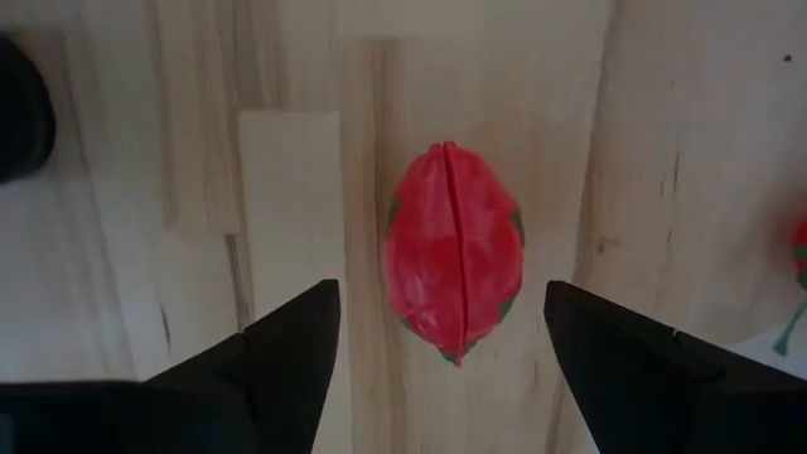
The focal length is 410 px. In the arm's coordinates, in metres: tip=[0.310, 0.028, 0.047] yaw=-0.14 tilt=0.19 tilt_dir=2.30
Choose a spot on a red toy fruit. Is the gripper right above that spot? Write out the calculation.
Red toy fruit: at (453, 250)
Going straight down, the gripper lands at: (445, 291)
Gap right in the image ≈ 0.002 m
Gap up in the image ≈ 0.012 m
Image right, in the arm's axes = (cos(yaw), sin(yaw)) = (cos(-0.14), sin(-0.14)) = (0.990, -0.140)
Image up, in the arm's axes = (-sin(yaw), cos(yaw)) = (0.140, 0.990)
Move = gap right × image right + gap up × image up = 0.002 × (0.990, -0.140) + 0.012 × (0.140, 0.990) = (0.004, 0.012) m
Goal = tip + move = (0.310, 0.028) + (0.004, 0.012) = (0.314, 0.040) m
Distance to move = √(0.004² + 0.012²) = 0.013 m
Lined up (within 0.02 m)? 0.013 < 0.02, so yes
